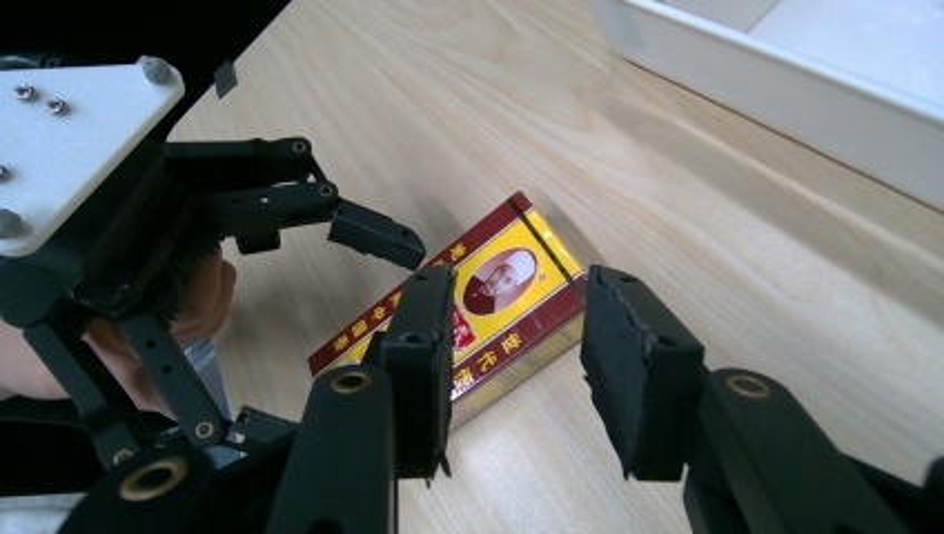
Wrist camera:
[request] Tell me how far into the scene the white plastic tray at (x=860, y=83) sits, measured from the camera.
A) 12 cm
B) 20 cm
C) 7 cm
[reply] A
